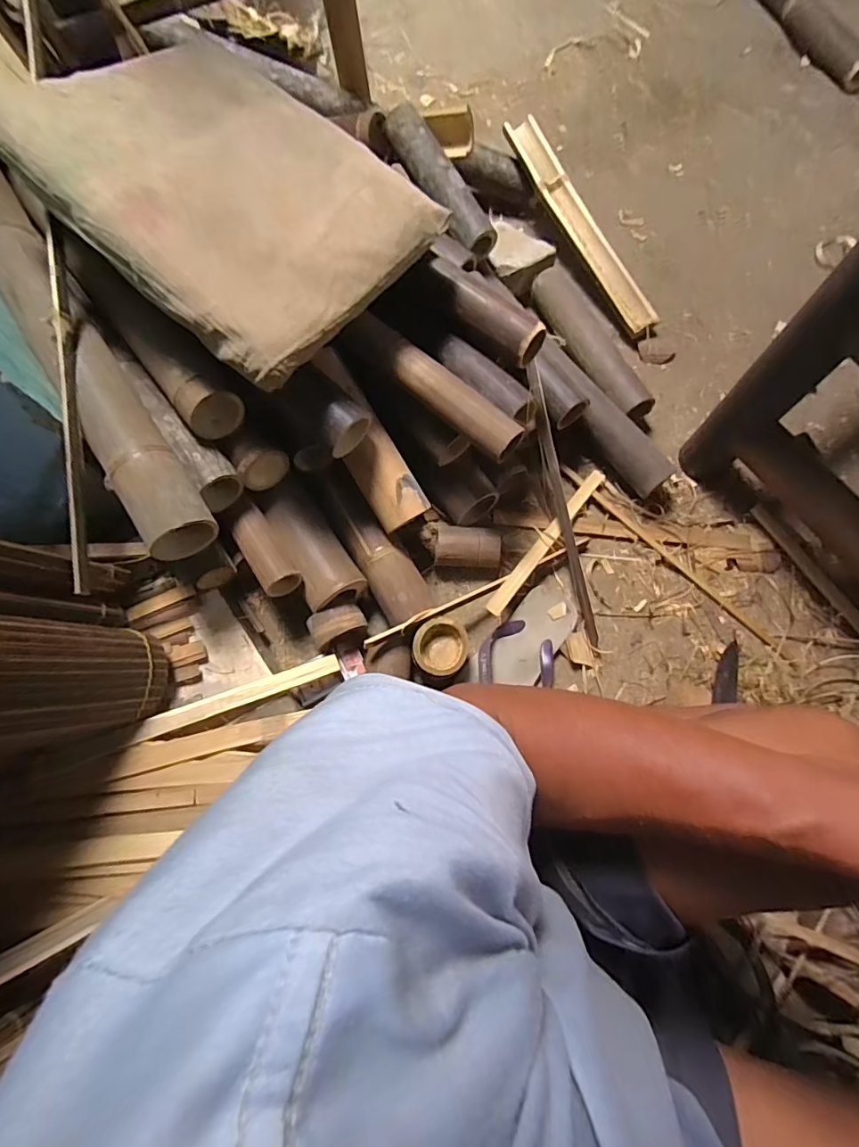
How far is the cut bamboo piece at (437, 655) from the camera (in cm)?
68.3
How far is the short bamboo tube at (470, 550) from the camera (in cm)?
73.6
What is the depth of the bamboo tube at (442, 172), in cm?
80.4
